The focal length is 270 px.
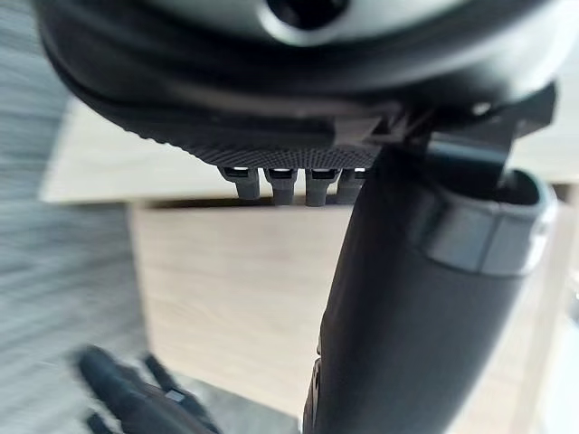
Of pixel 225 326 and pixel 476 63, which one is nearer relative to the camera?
pixel 476 63

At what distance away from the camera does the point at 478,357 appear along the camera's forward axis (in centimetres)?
4.7

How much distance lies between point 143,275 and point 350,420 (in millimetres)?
705

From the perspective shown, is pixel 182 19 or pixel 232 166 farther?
pixel 232 166

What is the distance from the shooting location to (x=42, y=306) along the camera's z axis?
56.0 cm

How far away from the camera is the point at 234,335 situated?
0.55 meters

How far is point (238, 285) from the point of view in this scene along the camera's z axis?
513 millimetres

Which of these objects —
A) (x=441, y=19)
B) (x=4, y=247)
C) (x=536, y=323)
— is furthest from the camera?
(x=4, y=247)

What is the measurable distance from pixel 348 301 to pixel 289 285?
15.94 inches

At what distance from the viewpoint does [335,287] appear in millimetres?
71

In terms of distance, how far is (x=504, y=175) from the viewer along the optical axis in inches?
1.83

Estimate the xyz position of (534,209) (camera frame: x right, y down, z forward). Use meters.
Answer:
(0.036, -0.003, 0.041)

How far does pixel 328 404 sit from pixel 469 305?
0.05m

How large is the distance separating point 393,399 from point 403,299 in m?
0.02

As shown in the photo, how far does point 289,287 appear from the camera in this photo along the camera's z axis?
457 millimetres

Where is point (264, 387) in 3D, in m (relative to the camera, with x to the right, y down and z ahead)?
(-0.073, 0.314, 0.540)

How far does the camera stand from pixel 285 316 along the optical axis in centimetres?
47.6

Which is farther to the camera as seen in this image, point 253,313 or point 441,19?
point 253,313

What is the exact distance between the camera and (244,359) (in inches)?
21.66

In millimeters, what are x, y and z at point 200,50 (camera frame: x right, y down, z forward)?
(-15, -28, 41)

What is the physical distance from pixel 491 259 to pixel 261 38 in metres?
0.05

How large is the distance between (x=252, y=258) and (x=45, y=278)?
46.5 cm

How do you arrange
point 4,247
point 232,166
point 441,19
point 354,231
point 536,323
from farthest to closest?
point 4,247
point 536,323
point 232,166
point 354,231
point 441,19
